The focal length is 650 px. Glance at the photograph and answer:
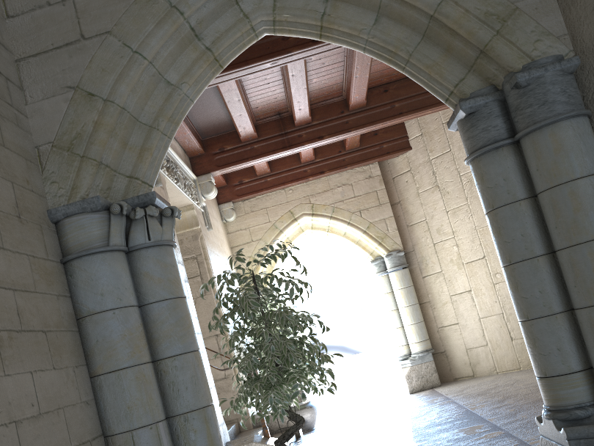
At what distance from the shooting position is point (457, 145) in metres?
7.89

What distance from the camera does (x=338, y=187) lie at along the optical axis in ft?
27.7

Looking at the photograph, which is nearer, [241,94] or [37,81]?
[37,81]

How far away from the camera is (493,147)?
8.68 ft

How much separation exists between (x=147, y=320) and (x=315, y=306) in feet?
24.8

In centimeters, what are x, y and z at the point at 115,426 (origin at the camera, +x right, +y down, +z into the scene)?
(-68, 77, 238)

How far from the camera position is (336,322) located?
10011mm

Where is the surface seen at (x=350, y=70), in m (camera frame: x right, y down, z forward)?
(0.48, -1.38, 6.04)

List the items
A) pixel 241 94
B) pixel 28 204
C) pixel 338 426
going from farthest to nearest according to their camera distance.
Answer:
pixel 338 426
pixel 241 94
pixel 28 204

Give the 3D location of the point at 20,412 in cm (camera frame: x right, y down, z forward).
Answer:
(-82, 56, 185)

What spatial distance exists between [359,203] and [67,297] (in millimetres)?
6182

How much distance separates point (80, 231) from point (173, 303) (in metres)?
0.47

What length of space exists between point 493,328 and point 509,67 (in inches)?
221

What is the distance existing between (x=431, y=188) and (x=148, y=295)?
6.05 m

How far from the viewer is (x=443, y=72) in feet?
8.98

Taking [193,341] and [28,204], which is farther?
[193,341]

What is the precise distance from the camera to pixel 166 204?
2.87 m

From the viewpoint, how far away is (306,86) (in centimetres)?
595

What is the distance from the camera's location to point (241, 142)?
693 centimetres

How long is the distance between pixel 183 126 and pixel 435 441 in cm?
349

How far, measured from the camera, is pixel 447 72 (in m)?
2.74

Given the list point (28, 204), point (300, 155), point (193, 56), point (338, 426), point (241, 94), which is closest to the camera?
point (28, 204)

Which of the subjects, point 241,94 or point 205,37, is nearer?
point 205,37
